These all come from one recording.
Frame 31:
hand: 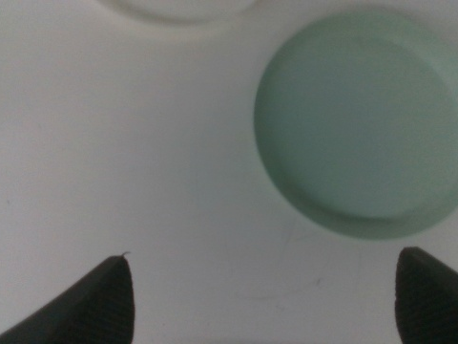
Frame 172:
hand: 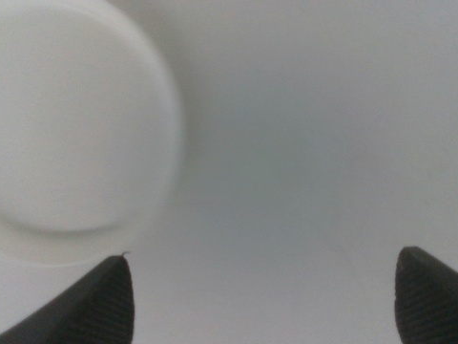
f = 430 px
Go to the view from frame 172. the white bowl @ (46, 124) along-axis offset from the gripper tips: 0.185 m
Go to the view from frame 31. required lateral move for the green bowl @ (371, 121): right
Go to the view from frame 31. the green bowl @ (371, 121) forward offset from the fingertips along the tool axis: 0.242 m
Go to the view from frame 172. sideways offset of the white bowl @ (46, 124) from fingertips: left 0.142 m
